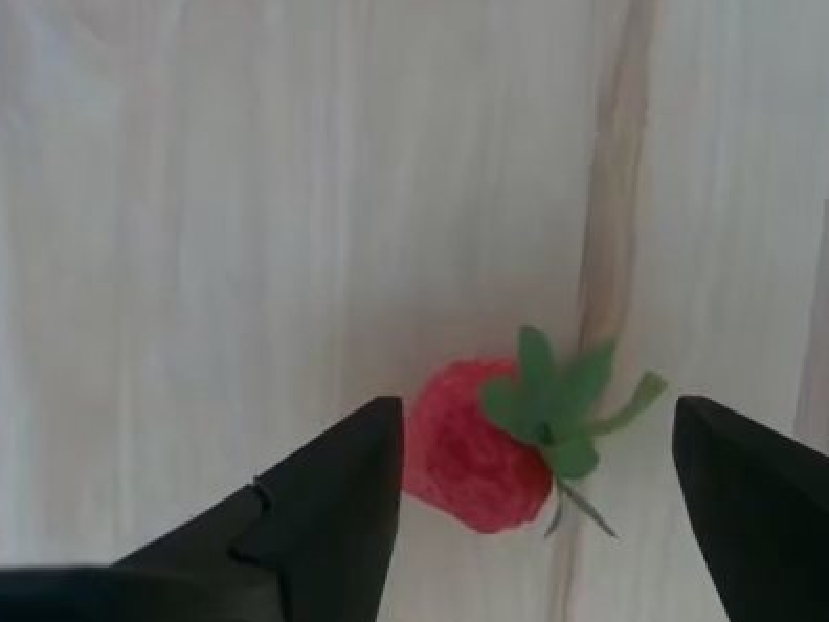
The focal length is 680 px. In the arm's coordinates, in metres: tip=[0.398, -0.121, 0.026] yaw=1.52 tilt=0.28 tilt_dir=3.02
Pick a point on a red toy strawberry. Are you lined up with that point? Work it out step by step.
Red toy strawberry: pixel (476, 470)
Going straight down, the gripper lands at: (532, 404)
Error right in the image ≈ -0.011 m
Error up in the image ≈ -0.011 m
Image right, in the arm's axes = (cos(yaw), sin(yaw)) = (cos(1.52), sin(1.52)) = (0.051, 0.999)
Image up, in the arm's axes = (-sin(yaw), cos(yaw)) = (-0.999, 0.051)
Move = error right · image right + error up · image up = -0.011 · (0.051, 0.999) + (-0.011) · (-0.999, 0.051) = (0.010, -0.012) m
Goal = tip + move = (0.398, -0.121) + (0.010, -0.012) = (0.408, -0.133) m
Length of the move = √(0.010² + (-0.012)²) = 0.016 m
Lined up (within 0.02 m)? 0.016 < 0.02, so yes
